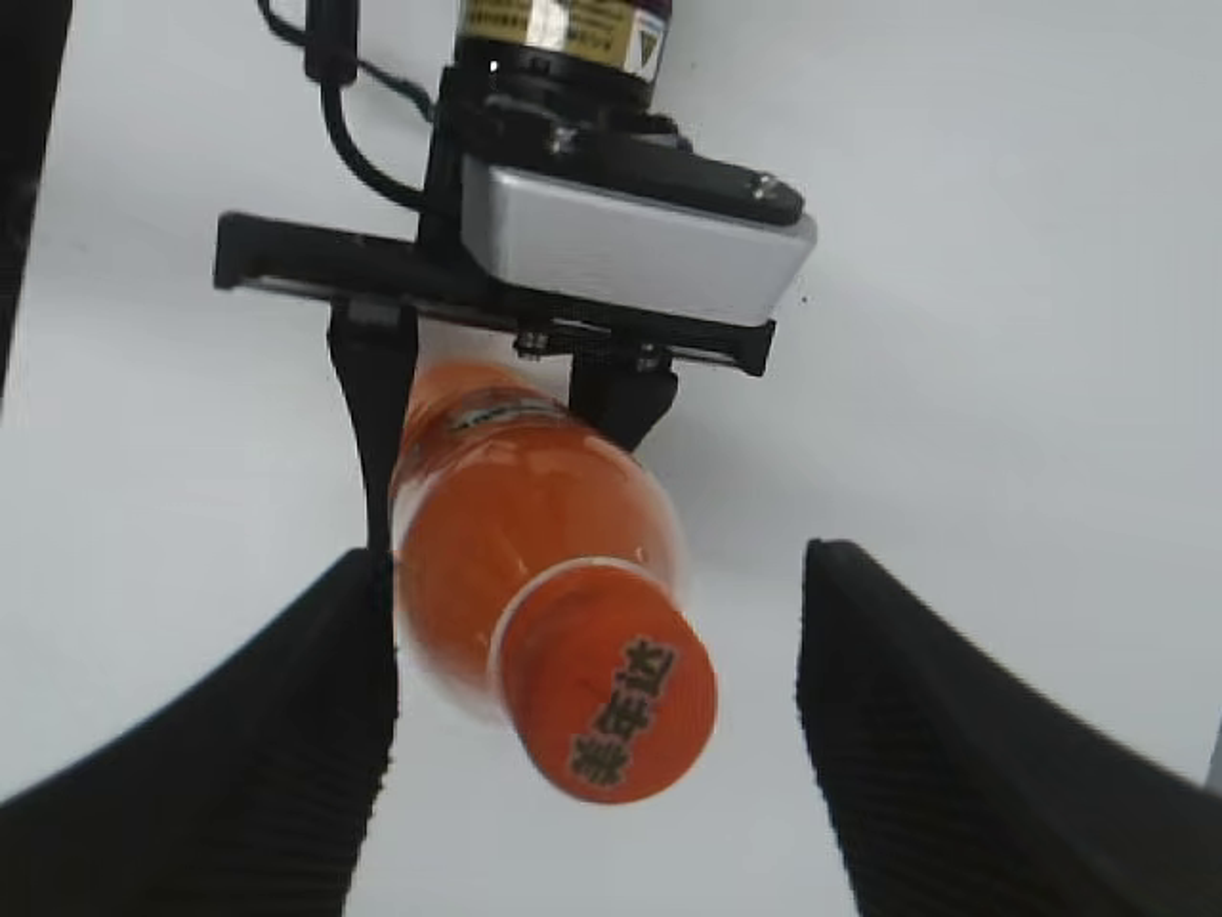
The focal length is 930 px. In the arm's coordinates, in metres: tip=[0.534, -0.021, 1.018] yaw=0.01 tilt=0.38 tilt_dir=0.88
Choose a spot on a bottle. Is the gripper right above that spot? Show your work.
Bottle: at (537, 539)
Where the gripper would land: (569, 574)
Error right in the image: about 0.000 m
Error up in the image: about 0.000 m
Image right, in the arm's axes = (cos(yaw), sin(yaw)) = (cos(0.01), sin(0.01)) = (1.000, 0.010)
Image up, in the arm's axes = (-sin(yaw), cos(yaw)) = (-0.010, 1.000)
Move = error right * image right + error up * image up = 0.000 * (1.000, 0.010) + 0.000 * (-0.010, 1.000) = (0.000, 0.000) m
Goal = tip + move = (0.534, -0.021) + (0.000, 0.000) = (0.534, -0.021) m
Length of the move = sqrt(0.000^2 + 0.000^2) = 0.000 m
Lined up (within 0.02 m)? 0.000 < 0.02, so yes
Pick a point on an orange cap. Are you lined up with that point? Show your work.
Orange cap: at (608, 682)
Where the gripper would land: (569, 574)
Error right in the image: about 0.003 m
Error up in the image: about -0.013 m
Image right, in the arm's axes = (cos(yaw), sin(yaw)) = (cos(0.01), sin(0.01)) = (1.000, 0.010)
Image up, in the arm's axes = (-sin(yaw), cos(yaw)) = (-0.010, 1.000)
Move = error right * image right + error up * image up = 0.003 * (1.000, 0.010) + (-0.013) * (-0.010, 1.000) = (0.003, -0.013) m
Goal = tip + move = (0.534, -0.021) + (0.003, -0.013) = (0.537, -0.034) m
Length of the move = sqrt(0.003^2 + (-0.013)^2) = 0.013 m
Lined up (within 0.02 m)? 0.013 < 0.02, so yes
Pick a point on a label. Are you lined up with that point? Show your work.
Label: at (608, 33)
Where the gripper would land: (569, 574)
Error right in the image: about 0.036 m
Error up in the image: about 0.105 m
Image right, in the arm's axes = (cos(yaw), sin(yaw)) = (cos(0.01), sin(0.01)) = (1.000, 0.010)
Image up, in the arm's axes = (-sin(yaw), cos(yaw)) = (-0.010, 1.000)
Move = error right * image right + error up * image up = 0.036 * (1.000, 0.010) + 0.105 * (-0.010, 1.000) = (0.035, 0.105) m
Goal = tip + move = (0.534, -0.021) + (0.035, 0.105) = (0.569, 0.084) m
Length of the move = sqrt(0.035^2 + 0.105^2) = 0.111 m
Lined up (within 0.02 m)? 0.111 >= 0.02, so no
